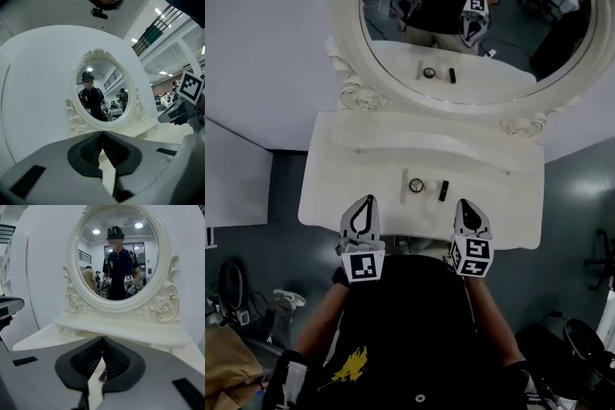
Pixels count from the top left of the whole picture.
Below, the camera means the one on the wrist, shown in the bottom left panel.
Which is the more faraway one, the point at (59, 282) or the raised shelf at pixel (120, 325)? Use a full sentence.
Seen from the camera, of the point at (59, 282) and the raised shelf at pixel (120, 325) the further one is the point at (59, 282).
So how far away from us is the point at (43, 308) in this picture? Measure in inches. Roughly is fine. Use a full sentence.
Measured from the camera, the point at (43, 308) is 30 inches away.
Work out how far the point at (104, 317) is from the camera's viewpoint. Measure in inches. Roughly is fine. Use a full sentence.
The estimated depth of the point at (104, 317) from the camera is 17 inches.
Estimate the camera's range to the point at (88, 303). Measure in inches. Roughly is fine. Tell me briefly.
The depth of the point at (88, 303) is 17 inches.
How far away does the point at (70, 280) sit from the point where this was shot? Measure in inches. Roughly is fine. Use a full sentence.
The point at (70, 280) has a depth from the camera of 17 inches.
